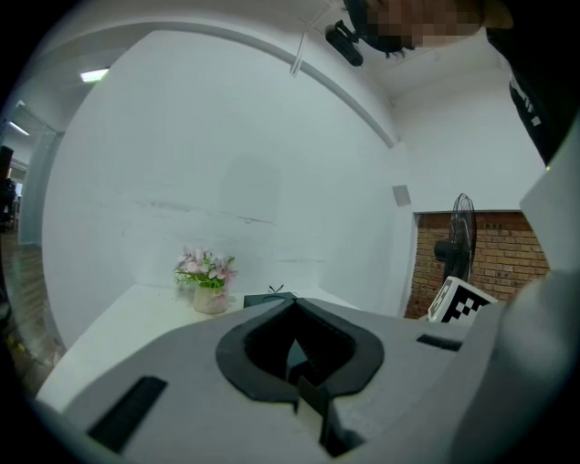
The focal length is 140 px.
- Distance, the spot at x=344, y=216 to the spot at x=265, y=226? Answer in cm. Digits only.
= 49.8
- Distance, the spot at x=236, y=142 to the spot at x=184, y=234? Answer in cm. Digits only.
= 40.5
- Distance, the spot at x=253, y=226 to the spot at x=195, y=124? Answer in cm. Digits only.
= 47.9
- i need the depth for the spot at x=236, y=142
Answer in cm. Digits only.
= 48.4
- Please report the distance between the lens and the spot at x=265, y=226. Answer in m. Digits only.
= 0.558
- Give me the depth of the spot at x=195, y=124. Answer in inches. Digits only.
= 15.7
